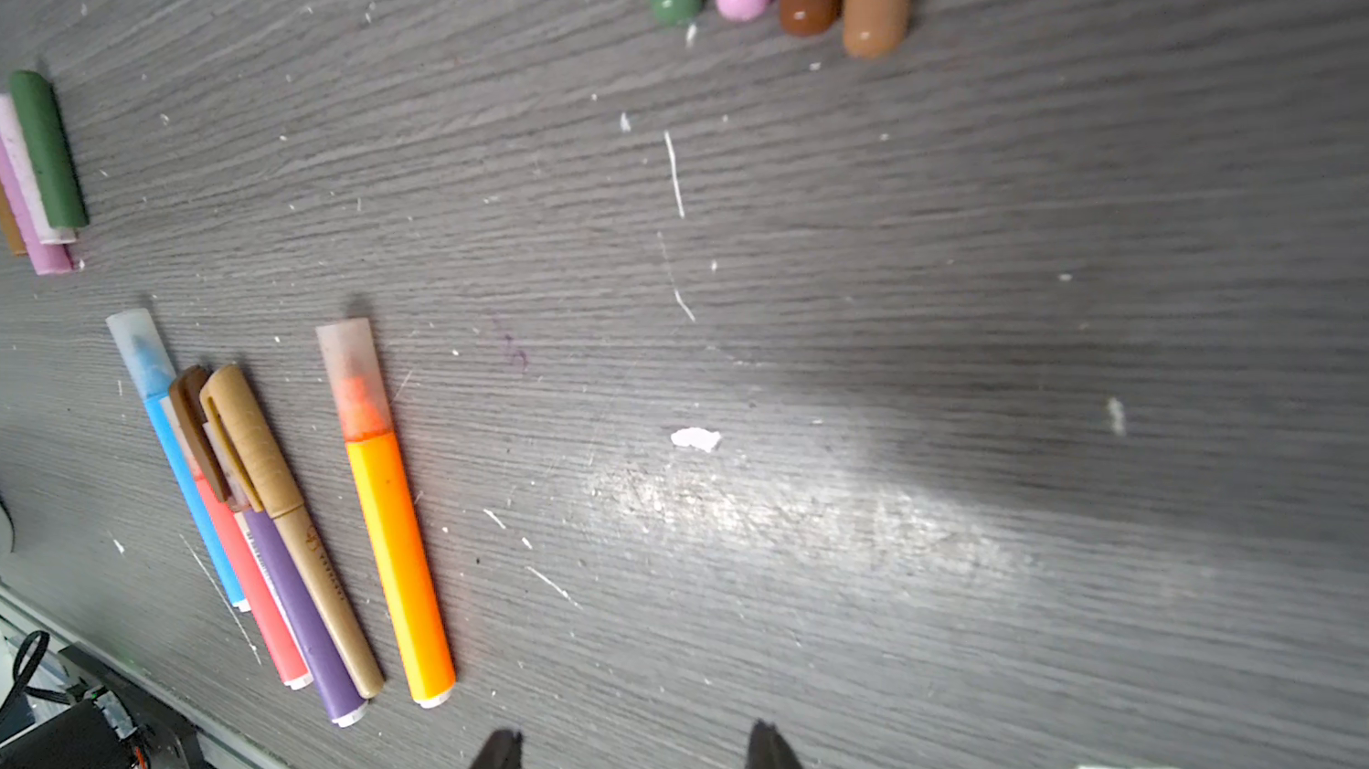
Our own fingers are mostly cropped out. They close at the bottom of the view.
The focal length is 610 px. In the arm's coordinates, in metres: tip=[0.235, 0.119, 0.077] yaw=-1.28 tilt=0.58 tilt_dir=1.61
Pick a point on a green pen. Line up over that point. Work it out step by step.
Green pen: at (680, 9)
Where the gripper would land: (782, 553)
Offset right in the image ≈ -0.024 m
Offset up in the image ≈ 0.108 m
Image right, in the arm's axes = (cos(yaw), sin(yaw)) = (cos(-1.28), sin(-1.28)) = (0.287, -0.958)
Image up, in the arm's axes = (-sin(yaw), cos(yaw)) = (0.958, 0.287)
Move = offset right × image right + offset up × image up = -0.024 × (0.287, -0.958) + 0.108 × (0.958, 0.287) = (0.097, 0.054) m
Target = tip + move = (0.235, 0.119) + (0.097, 0.054) = (0.332, 0.173) m
Distance to move = √(0.097² + 0.054²) = 0.111 m
Already lined up (within 0.02 m)? 0.111 ≥ 0.02, so no
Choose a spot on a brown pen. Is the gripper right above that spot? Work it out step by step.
Brown pen: at (887, 2)
Where the gripper would land: (782, 553)
Offset right in the image ≈ 0.014 m
Offset up in the image ≈ 0.105 m
Image right, in the arm's axes = (cos(yaw), sin(yaw)) = (cos(-1.28), sin(-1.28)) = (0.287, -0.958)
Image up, in the arm's axes = (-sin(yaw), cos(yaw)) = (0.958, 0.287)
Move = offset right × image right + offset up × image up = 0.014 × (0.287, -0.958) + 0.105 × (0.958, 0.287) = (0.105, 0.017) m
Target = tip + move = (0.235, 0.119) + (0.105, 0.017) = (0.340, 0.136) m
Distance to move = √(0.105² + 0.017²) = 0.106 m
Lined up (within 0.02 m)? 0.106 ≥ 0.02, so no
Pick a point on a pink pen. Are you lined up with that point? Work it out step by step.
Pink pen: at (47, 257)
Where the gripper would land: (782, 553)
Offset right in the image ≈ -0.345 m
Offset up in the image ≈ 0.051 m
Image right, in the arm's axes = (cos(yaw), sin(yaw)) = (cos(-1.28), sin(-1.28)) = (0.287, -0.958)
Image up, in the arm's axes = (-sin(yaw), cos(yaw)) = (0.958, 0.287)
Move = offset right × image right + offset up × image up = -0.345 × (0.287, -0.958) + 0.051 × (0.958, 0.287) = (-0.050, 0.345) m
Target = tip + move = (0.235, 0.119) + (-0.050, 0.345) = (0.185, 0.464) m
Distance to move = √((-0.050)² + 0.345²) = 0.349 m
Lined up (within 0.02 m)? 0.349 ≥ 0.02, so no
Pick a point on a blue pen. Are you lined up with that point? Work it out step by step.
Blue pen: at (132, 325)
Where the gripper would land: (782, 553)
Offset right in the image ≈ -0.282 m
Offset up in the image ≈ 0.027 m
Image right, in the arm's axes = (cos(yaw), sin(yaw)) = (cos(-1.28), sin(-1.28)) = (0.287, -0.958)
Image up, in the arm's axes = (-sin(yaw), cos(yaw)) = (0.958, 0.287)
Move = offset right × image right + offset up × image up = -0.282 × (0.287, -0.958) + 0.027 × (0.958, 0.287) = (-0.055, 0.278) m
Target = tip + move = (0.235, 0.119) + (-0.055, 0.278) = (0.180, 0.397) m
Distance to move = √((-0.055)² + 0.278²) = 0.283 m
Lined up (within 0.02 m)? 0.283 ≥ 0.02, so no
